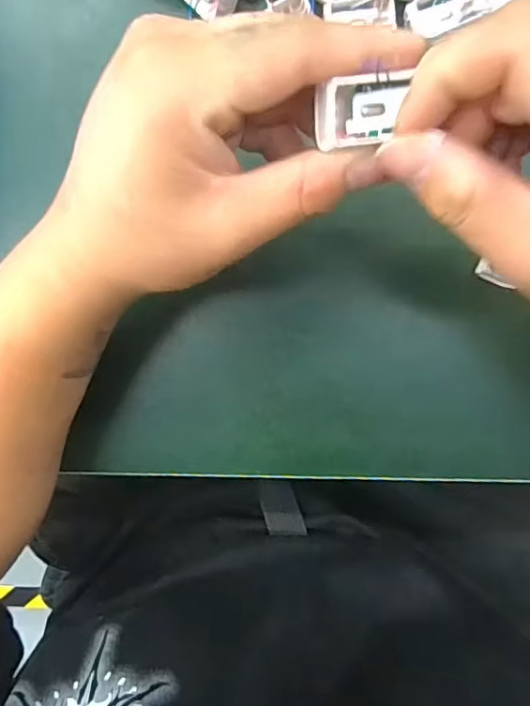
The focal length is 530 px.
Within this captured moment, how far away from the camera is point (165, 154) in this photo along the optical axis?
16.6cm

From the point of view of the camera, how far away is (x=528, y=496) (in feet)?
1.247

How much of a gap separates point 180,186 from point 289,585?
0.759ft

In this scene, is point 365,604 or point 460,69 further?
point 365,604

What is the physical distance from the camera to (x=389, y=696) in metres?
0.242

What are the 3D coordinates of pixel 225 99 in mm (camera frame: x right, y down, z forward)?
(-12, -75, 160)

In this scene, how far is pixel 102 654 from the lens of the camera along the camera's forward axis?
0.759 feet

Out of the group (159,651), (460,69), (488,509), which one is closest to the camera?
(460,69)

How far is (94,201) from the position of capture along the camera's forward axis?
18.1 cm

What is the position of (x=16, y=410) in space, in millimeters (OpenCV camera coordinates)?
(-112, 26, 231)

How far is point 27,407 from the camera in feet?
0.766

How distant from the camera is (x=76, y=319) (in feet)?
0.681

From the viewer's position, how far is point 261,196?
182 mm

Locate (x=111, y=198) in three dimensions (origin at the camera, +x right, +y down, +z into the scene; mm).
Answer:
(-52, -52, 178)

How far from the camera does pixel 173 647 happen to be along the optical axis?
0.788ft

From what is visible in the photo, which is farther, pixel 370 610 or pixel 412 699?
pixel 370 610

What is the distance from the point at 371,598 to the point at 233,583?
81 mm

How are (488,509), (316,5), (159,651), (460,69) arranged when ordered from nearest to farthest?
1. (460,69)
2. (159,651)
3. (316,5)
4. (488,509)

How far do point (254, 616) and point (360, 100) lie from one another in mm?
241

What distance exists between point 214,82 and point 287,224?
5.2cm

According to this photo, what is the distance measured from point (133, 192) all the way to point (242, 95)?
0.149 ft

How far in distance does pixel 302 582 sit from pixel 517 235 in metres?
0.226

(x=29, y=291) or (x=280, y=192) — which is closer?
(x=280, y=192)
